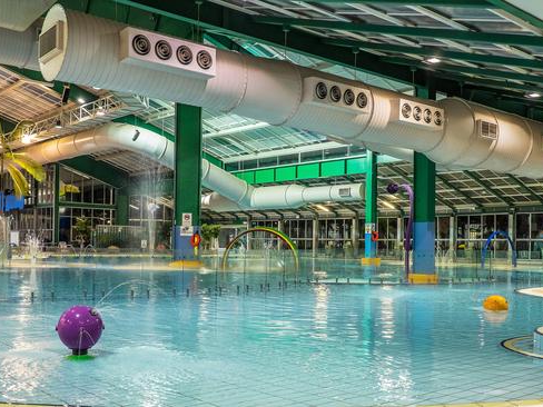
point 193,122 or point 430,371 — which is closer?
point 430,371

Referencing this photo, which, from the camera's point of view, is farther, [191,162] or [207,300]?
[191,162]

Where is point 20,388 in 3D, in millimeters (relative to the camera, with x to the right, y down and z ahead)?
(-2270, 1676, 6127)

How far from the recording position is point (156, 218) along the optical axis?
57861mm

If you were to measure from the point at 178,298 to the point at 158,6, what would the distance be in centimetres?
638

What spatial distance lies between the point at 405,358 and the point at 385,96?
9.03m

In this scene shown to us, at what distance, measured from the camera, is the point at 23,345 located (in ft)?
28.1

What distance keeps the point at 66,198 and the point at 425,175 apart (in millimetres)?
42023

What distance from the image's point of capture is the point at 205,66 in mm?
12772

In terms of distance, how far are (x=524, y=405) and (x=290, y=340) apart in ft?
13.5

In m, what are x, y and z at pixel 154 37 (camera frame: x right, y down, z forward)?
(-2.08, -2.95, 12.06)

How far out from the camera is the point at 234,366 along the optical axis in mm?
7382

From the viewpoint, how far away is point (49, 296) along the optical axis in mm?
15287

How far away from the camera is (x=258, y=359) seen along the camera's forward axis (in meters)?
7.82

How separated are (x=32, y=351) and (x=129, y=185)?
164 feet

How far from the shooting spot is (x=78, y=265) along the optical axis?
94.9ft

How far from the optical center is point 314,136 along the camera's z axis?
3785 centimetres

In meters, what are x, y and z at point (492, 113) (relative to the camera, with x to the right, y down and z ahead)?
(5.82, -2.36, 18.04)

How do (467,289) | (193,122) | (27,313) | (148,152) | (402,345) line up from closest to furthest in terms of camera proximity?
(402,345) → (27,313) → (467,289) → (193,122) → (148,152)

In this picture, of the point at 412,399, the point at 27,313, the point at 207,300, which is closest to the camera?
the point at 412,399

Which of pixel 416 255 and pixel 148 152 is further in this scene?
pixel 148 152

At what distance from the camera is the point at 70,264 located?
98.4 ft

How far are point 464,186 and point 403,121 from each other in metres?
26.0
